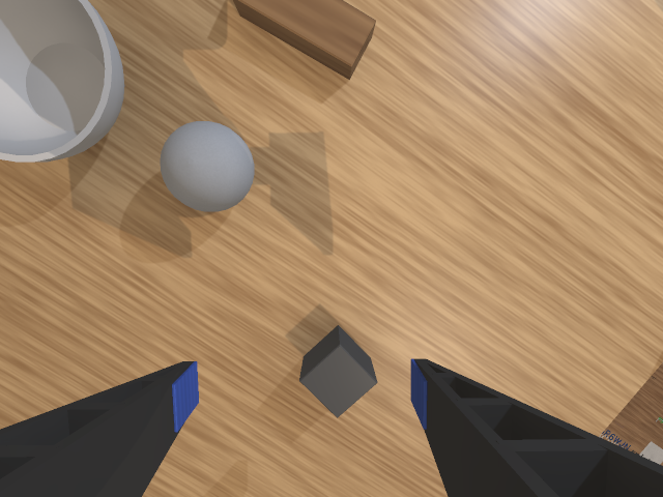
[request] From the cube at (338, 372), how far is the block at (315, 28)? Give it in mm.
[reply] 169 millimeters.
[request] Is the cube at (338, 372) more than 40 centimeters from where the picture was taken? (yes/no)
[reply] No.
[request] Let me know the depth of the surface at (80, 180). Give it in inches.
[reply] 7.0 inches.
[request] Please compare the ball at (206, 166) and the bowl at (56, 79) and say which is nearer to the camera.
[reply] The ball.
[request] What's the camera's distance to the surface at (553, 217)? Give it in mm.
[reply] 183 millimeters.
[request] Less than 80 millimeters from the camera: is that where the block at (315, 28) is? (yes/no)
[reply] No.
